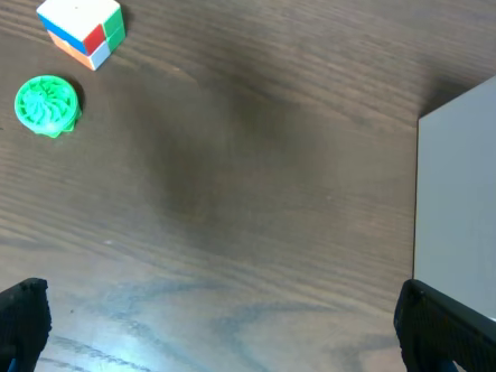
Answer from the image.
Hit the colourful cube near (78, 12) sideways toward the farthest side edge of the frame. Which way is that, left or right?
right
Which side of the colourful cube near (78, 12) is its near side to the gripper, right or left, as the camera sees it?
right
